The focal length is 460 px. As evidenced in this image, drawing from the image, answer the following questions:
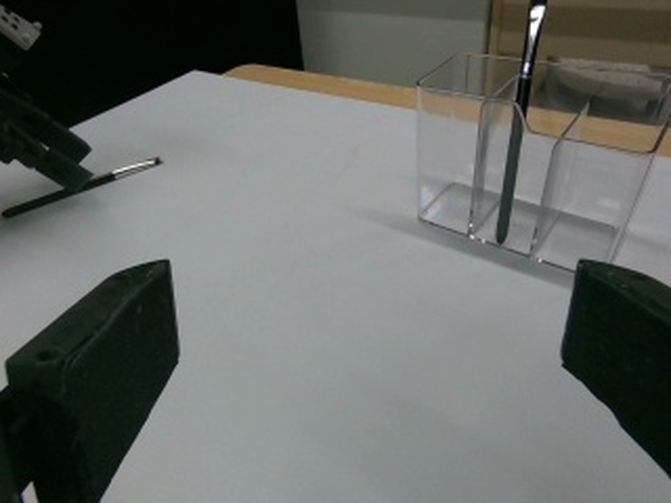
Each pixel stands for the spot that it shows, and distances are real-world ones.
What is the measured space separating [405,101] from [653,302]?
500 mm

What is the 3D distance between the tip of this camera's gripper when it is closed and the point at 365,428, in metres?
0.130

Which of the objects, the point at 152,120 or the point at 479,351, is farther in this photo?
the point at 152,120

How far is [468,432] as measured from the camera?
0.686 feet

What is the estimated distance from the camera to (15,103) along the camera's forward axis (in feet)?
1.209

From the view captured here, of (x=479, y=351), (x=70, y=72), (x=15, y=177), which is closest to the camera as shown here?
(x=479, y=351)

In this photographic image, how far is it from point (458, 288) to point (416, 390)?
0.077 metres

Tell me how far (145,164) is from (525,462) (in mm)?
408

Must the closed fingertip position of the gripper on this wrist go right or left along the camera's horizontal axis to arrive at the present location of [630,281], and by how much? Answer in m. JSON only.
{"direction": "right", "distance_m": 0.046}

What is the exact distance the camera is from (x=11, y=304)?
0.312 m

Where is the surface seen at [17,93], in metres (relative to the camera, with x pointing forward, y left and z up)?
(0.380, 0.270, 0.135)

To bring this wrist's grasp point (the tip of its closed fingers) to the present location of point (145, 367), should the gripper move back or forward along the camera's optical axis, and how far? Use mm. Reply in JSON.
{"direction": "back", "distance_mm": 31}

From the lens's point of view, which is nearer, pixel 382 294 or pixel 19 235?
pixel 382 294

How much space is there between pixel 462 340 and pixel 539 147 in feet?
0.366

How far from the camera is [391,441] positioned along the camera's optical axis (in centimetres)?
21.0

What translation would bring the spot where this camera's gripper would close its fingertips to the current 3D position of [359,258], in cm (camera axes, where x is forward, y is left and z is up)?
(19.7, -0.9, 0.2)

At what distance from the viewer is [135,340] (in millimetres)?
77

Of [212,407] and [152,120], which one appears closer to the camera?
[212,407]

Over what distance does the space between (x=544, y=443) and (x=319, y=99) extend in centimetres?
43.2

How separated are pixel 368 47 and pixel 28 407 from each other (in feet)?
5.727

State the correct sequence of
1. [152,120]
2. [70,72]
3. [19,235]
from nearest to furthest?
[19,235]
[152,120]
[70,72]

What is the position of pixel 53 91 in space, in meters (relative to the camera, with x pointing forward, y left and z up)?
(1.213, 0.765, 0.435)

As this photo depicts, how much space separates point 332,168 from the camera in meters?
0.404

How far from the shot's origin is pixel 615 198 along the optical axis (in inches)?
9.30

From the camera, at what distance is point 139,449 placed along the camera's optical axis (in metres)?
0.220

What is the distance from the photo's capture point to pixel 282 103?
0.529 meters

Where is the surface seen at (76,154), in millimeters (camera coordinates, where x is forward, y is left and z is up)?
(414, 239, 90)
